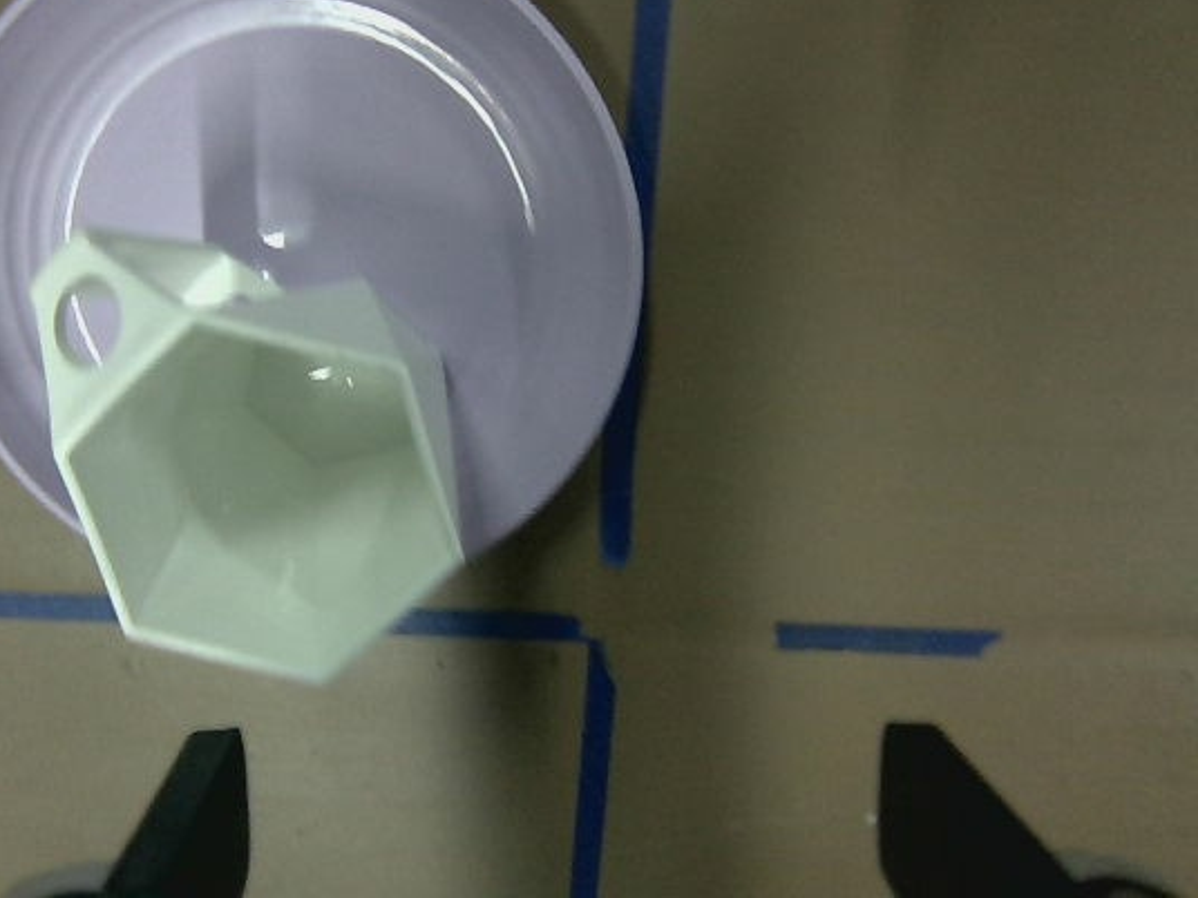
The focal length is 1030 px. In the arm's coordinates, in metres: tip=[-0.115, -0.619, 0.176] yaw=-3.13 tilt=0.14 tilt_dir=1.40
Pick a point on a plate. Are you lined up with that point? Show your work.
Plate: at (296, 83)
Going straight down, the gripper lands at: (542, 432)
Gap right in the image ≈ -0.072 m
Gap up in the image ≈ 0.104 m
Image right, in the arm's axes = (cos(yaw), sin(yaw)) = (cos(-3.13), sin(-3.13)) = (-1.000, -0.012)
Image up, in the arm's axes = (-sin(yaw), cos(yaw)) = (0.012, -1.000)
Move = gap right × image right + gap up × image up = -0.072 × (-1.000, -0.012) + 0.104 × (0.012, -1.000) = (0.073, -0.103) m
Goal = tip + move = (-0.115, -0.619) + (0.073, -0.103) = (-0.042, -0.722) m
Distance to move = √(0.073² + (-0.103)²) = 0.126 m
Lined up (within 0.02 m)? 0.126 ≥ 0.02, so no
